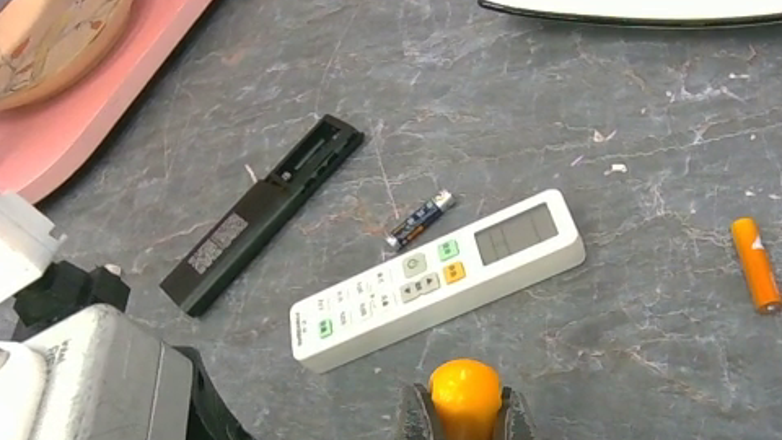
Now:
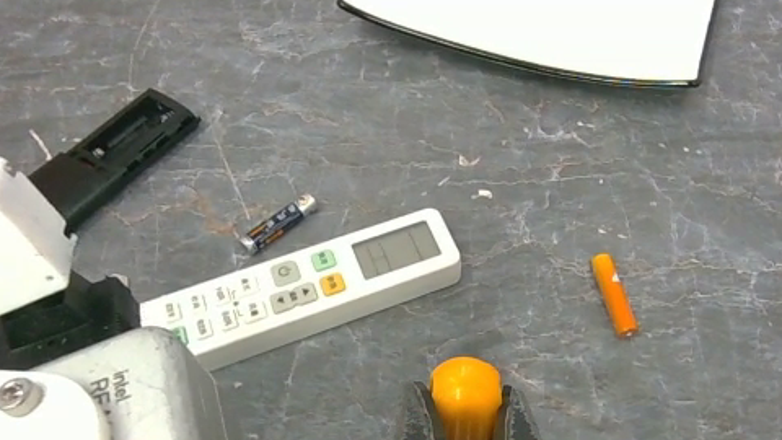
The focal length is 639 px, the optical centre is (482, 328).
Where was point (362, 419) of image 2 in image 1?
hidden
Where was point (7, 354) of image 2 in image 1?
[24, 330]
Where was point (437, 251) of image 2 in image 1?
[555, 232]
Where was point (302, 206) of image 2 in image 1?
[438, 201]
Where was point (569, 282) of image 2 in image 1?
[706, 254]
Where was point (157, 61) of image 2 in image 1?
[337, 89]
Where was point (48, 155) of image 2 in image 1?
[254, 183]
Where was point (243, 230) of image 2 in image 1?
[390, 229]
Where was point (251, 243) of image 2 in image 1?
[394, 240]
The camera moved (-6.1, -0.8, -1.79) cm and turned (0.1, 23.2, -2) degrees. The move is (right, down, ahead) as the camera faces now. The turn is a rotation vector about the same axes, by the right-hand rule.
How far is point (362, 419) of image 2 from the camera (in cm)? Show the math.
Same point in image 1: hidden, so can't triangulate
Depth ≈ 27.7 cm
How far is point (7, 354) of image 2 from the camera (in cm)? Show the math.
Same point in image 1: (24, 330)
Lens distortion: small
With the camera's turn undone = (24, 330) rotated by (-0.1, -23.2, 2) degrees = (-574, 301)
Parallax in x = -574 − 7 = -581 px
Pixels from centre = -574 − 482 = -1056 px
Depth = (focal length × move right − pixels from centre × move ahead) ÷ parallax = (639 × (-6.1) − (-1056) × (-1.79)) ÷ (-581) = (-3897.9 − 1890.24) ÷ (-581) = -5788.14 ÷ (-581) = 10.0 cm
